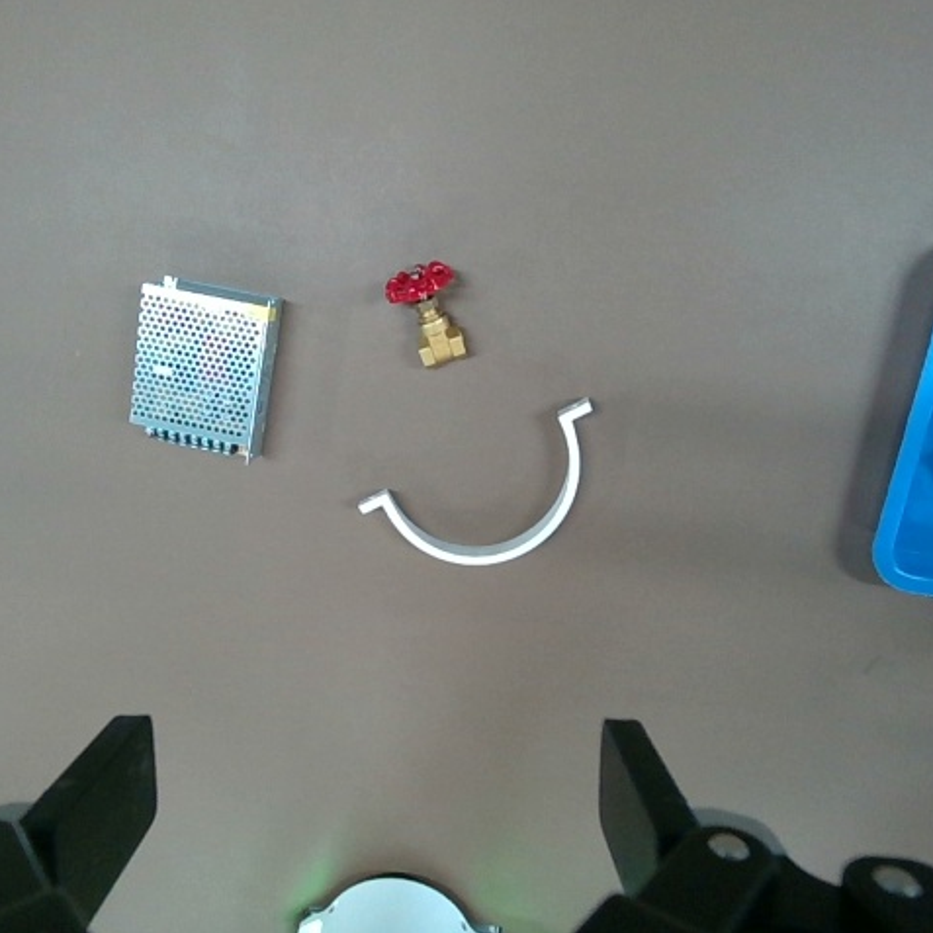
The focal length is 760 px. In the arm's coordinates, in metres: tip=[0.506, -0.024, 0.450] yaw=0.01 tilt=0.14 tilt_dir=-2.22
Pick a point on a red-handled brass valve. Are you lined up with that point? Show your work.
Red-handled brass valve: pixel (443, 343)
Where the gripper would land: (459, 439)
Offset right in the image ≈ -0.011 m
Offset up in the image ≈ 0.078 m
Image right, in the arm's axes = (cos(yaw), sin(yaw)) = (cos(0.01), sin(0.01)) = (1.000, 0.010)
Image up, in the arm's axes = (-sin(yaw), cos(yaw)) = (-0.010, 1.000)
Move = offset right · image right + offset up · image up = -0.011 · (1.000, 0.010) + 0.078 · (-0.010, 1.000) = (-0.012, 0.078) m
New position = tip + move = (0.506, -0.024) + (-0.012, 0.078) = (0.494, 0.054) m
Length of the move = √((-0.012)² + 0.078²) = 0.079 m
Lined up (within 0.02 m)? 0.079 ≥ 0.02, so no
